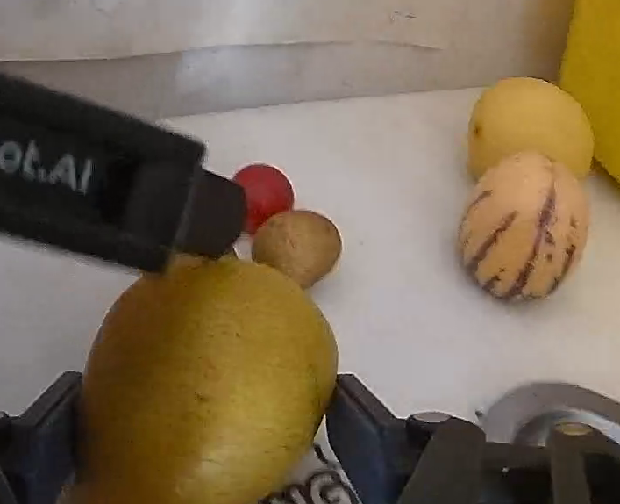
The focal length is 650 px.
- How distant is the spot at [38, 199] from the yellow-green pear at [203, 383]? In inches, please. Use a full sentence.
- From the yellow-green pear at [203, 383] to the spot at [38, 199] it is 1.7 inches.
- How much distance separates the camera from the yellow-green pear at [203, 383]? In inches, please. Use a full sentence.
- The estimated depth of the yellow-green pear at [203, 383] from the camera is 4.4 inches.
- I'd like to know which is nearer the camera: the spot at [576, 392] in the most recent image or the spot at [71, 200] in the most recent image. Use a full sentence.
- Between the spot at [71, 200] in the most recent image and the spot at [576, 392] in the most recent image, the nearer to the camera turns out to be the spot at [71, 200] in the most recent image.
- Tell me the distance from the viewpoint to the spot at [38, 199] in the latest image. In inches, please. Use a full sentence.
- Along the camera's viewing axis, the spot at [38, 199] in the latest image is 3.4 inches out.
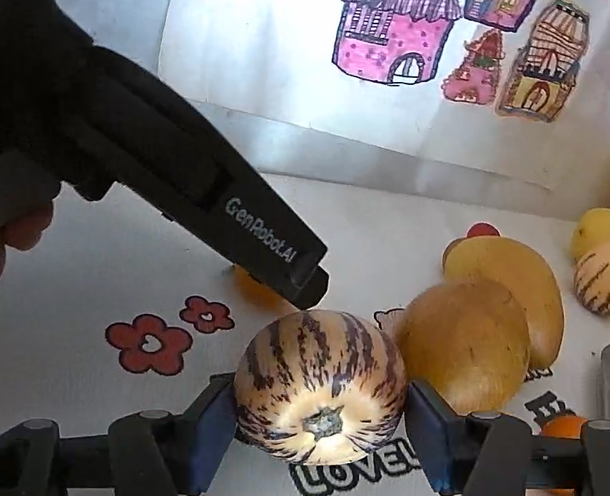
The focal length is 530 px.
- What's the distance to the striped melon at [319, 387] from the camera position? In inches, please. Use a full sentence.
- From the viewpoint of this photo, the striped melon at [319, 387] is 4.6 inches away.
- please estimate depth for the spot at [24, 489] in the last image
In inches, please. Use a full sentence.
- The distance between the camera and the spot at [24, 489] in the last image comes out to 2.5 inches.
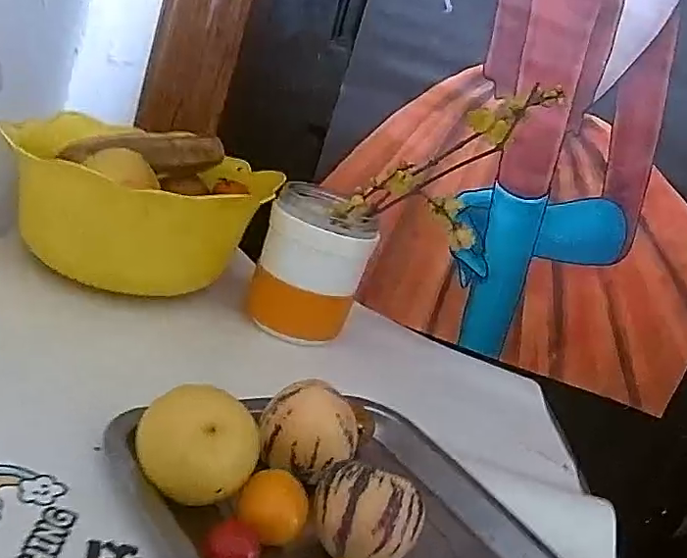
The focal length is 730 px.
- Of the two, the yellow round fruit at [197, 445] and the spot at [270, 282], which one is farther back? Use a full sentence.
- Between the yellow round fruit at [197, 445] and the spot at [270, 282], the more distant from the lens is the spot at [270, 282].
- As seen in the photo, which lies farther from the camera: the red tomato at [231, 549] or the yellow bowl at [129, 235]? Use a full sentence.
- Of the red tomato at [231, 549] and the yellow bowl at [129, 235], the one sitting further away is the yellow bowl.
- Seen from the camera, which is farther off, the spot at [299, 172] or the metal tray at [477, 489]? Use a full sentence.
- Checking the spot at [299, 172] against the metal tray at [477, 489], the farther from the camera turns out to be the spot at [299, 172].
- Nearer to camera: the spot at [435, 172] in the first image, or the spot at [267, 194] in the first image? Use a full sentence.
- Between the spot at [435, 172] in the first image and the spot at [267, 194] in the first image, the one more in the foreground is the spot at [267, 194] in the first image.
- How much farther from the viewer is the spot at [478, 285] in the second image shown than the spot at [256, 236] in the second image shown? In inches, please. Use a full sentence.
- With the spot at [256, 236] in the second image shown set to zero depth, the spot at [478, 285] in the second image shown sits at 3.6 inches.
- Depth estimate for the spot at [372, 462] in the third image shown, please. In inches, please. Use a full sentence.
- The picture puts the spot at [372, 462] in the third image shown at a depth of 16.9 inches.
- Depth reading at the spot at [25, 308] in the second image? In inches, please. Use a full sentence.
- In camera coordinates, the spot at [25, 308] in the second image has a depth of 7.1 inches.
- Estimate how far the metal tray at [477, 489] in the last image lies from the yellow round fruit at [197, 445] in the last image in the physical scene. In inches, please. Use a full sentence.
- Going straight from the yellow round fruit at [197, 445] in the last image to the metal tray at [477, 489] in the last image covers 7.3 inches.
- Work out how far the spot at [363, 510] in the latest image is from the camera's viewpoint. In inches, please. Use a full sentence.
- From the lens, the spot at [363, 510] in the latest image is about 12.3 inches away.
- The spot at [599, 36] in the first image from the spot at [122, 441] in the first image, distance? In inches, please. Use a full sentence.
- distance from the spot at [599, 36] in the first image to the spot at [122, 441] in the first image is roughly 11.7 inches
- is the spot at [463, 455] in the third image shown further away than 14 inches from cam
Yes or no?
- yes
